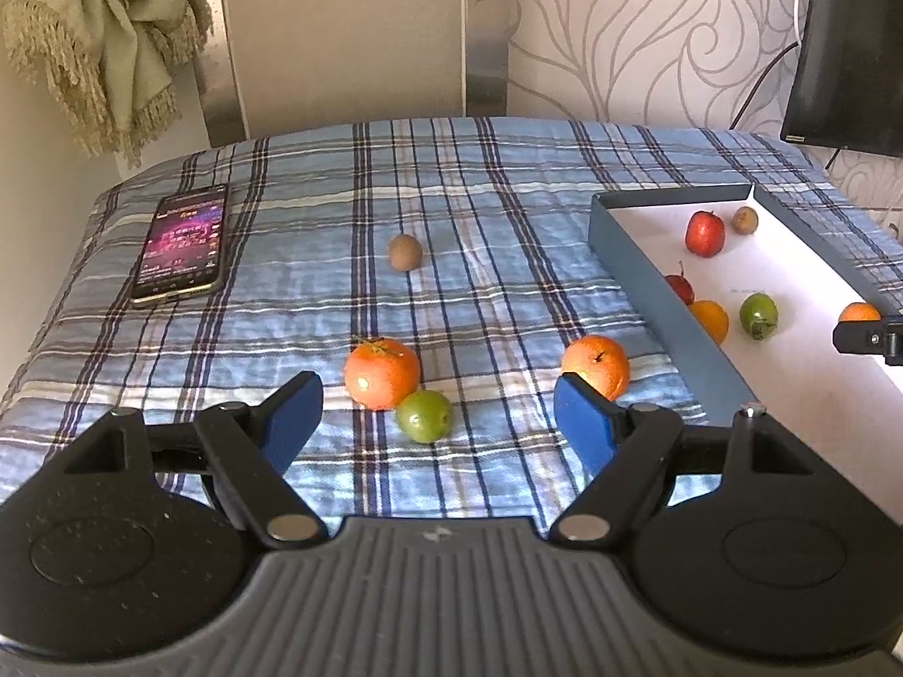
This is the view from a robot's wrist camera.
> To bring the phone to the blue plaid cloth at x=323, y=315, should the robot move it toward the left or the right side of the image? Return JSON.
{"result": "right"}
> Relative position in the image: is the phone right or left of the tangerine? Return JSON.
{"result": "left"}
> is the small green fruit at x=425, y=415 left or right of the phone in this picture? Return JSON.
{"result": "right"}
